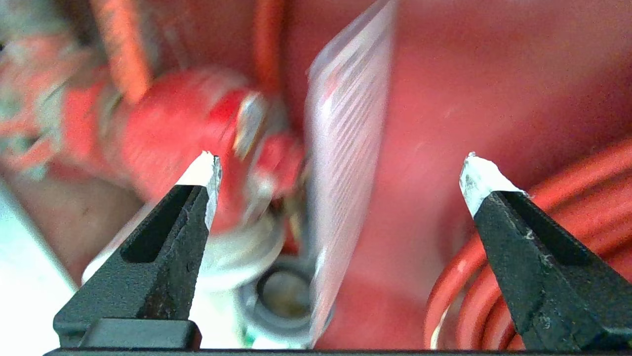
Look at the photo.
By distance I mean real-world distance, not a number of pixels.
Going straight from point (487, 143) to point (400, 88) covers 7.3 centimeters.
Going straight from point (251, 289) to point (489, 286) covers 22.3 centimeters.
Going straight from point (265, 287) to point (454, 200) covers 21.3 centimeters.
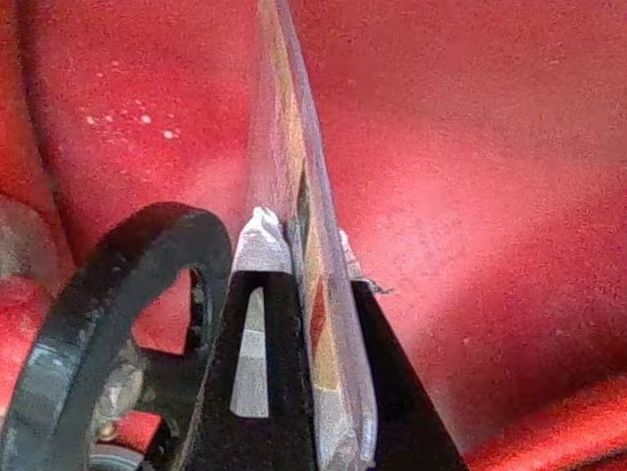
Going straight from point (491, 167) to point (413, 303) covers 7.7 centimeters.
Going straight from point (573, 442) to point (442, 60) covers 14.7 centimeters.
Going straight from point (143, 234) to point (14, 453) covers 7.9 centimeters.
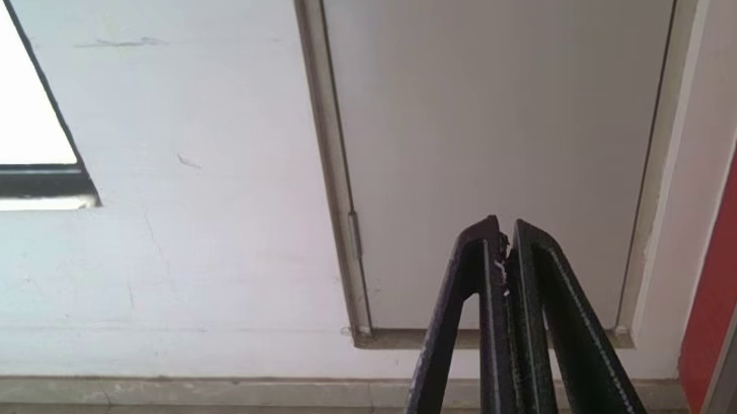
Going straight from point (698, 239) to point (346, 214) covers 61.3 centimeters.
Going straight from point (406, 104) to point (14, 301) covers 90.3 centimeters.
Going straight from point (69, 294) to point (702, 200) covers 118.6 centimeters.
